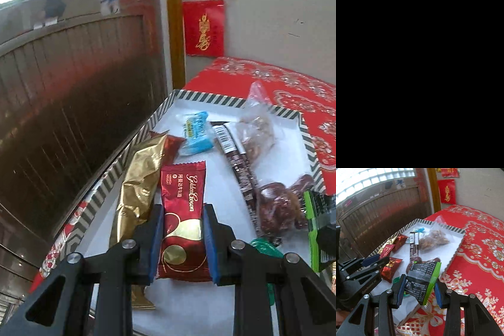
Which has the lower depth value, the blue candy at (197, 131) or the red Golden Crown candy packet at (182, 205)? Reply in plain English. The red Golden Crown candy packet, by the look of it.
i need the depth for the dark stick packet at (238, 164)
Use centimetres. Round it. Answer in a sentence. The depth is 16 cm.
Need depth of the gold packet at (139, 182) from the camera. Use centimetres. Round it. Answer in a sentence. That's 16 cm.
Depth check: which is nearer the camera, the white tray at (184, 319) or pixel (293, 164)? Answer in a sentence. The white tray at (184, 319) sits closer.
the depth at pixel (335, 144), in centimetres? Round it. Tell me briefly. Looks like 23 cm.
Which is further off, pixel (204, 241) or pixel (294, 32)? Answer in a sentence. Pixel (294, 32) is the farther one.
